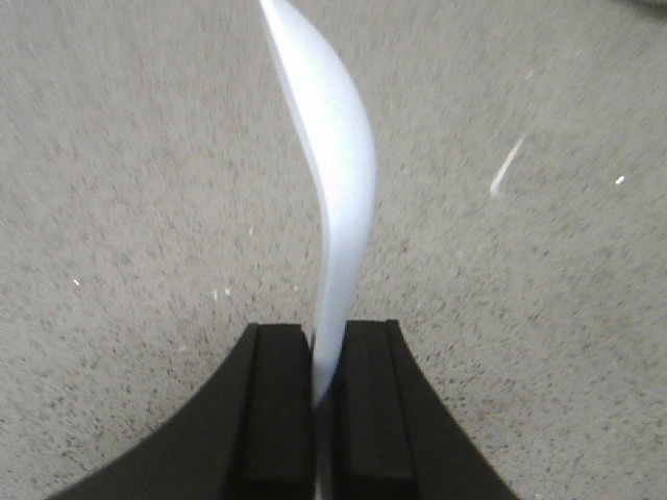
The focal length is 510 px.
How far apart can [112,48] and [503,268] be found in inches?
13.75

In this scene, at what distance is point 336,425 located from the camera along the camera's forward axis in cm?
8.7

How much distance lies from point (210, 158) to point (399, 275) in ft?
0.53

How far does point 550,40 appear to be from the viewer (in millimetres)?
446

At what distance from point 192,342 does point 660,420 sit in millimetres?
289

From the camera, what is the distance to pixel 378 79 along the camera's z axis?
1.383ft

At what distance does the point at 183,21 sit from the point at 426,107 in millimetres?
217

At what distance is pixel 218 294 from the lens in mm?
336

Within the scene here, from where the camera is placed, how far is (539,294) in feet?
1.13

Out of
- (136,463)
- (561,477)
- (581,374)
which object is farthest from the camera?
(581,374)

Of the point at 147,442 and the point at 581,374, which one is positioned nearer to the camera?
the point at 147,442

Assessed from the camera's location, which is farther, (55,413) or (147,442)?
(55,413)

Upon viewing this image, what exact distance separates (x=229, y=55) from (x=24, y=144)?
0.17 metres

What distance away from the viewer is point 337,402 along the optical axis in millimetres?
90

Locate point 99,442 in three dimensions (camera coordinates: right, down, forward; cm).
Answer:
(-12.5, 12.2, 29.7)

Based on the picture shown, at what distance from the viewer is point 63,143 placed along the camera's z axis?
0.38 m

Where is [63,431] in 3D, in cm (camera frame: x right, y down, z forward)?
(-14.6, 11.6, 29.8)

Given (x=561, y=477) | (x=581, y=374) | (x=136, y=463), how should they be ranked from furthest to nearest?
(x=581, y=374) → (x=561, y=477) → (x=136, y=463)

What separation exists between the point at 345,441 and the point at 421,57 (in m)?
0.41

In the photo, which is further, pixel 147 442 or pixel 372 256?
pixel 372 256

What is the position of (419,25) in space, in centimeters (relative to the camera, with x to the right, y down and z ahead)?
(8.7, -17.6, 44.9)

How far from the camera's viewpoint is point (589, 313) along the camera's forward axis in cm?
34.1

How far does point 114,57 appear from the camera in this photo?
419 mm
